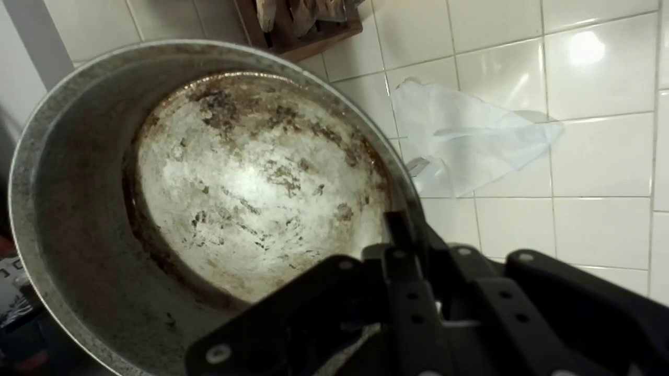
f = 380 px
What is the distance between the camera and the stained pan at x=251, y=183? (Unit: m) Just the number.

0.199

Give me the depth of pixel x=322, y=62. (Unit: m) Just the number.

0.662

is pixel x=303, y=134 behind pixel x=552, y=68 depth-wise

no

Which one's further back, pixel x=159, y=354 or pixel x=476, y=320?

pixel x=159, y=354

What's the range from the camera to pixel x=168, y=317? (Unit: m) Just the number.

0.200

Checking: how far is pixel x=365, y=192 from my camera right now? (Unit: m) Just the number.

0.185

